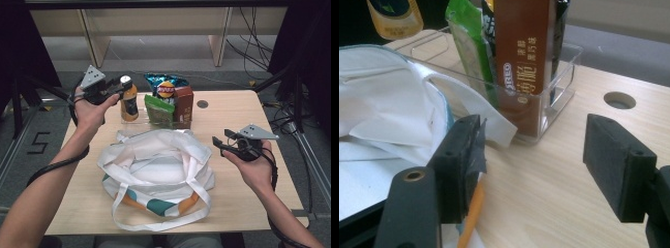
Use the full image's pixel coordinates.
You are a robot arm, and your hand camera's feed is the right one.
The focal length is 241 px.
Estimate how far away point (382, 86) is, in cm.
28.9
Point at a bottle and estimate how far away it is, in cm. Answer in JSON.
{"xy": [391, 4], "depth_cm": 27.9}
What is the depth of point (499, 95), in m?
0.29
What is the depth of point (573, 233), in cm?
22.2
